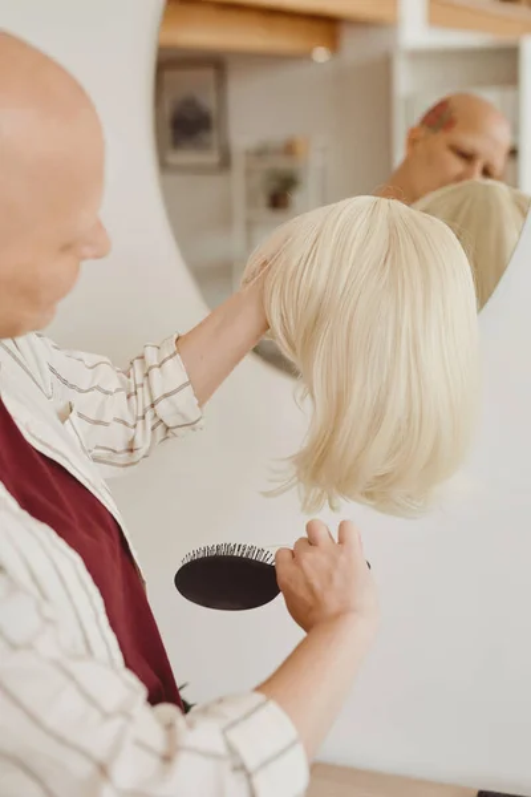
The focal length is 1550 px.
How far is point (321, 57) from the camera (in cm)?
176.1
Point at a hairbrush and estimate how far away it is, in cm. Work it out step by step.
Location: (228, 577)
Endpoints: (174, 578), (369, 567)
Apparent span = √((369 - 174)² + (578 - 567)²) = 195 px
Physical span ≈ 21.0 cm
Distance from the camera = focal length · physical span / apparent span = 1550 · 21.0 / 195 = 166.9 cm
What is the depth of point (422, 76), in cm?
172.9
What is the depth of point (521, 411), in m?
1.78
